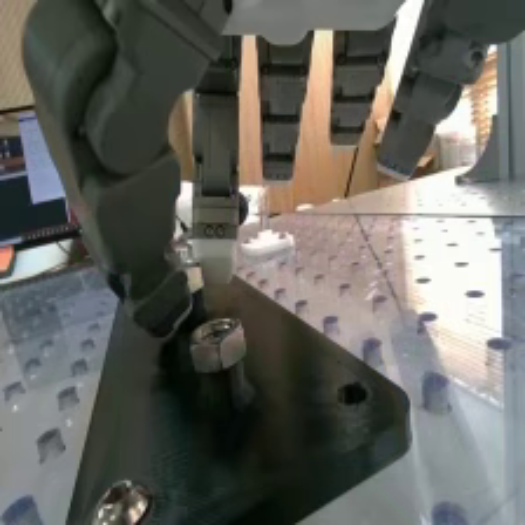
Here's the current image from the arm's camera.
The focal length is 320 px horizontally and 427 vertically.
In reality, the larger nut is 1.3 cm wide.
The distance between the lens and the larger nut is 7.2 cm.
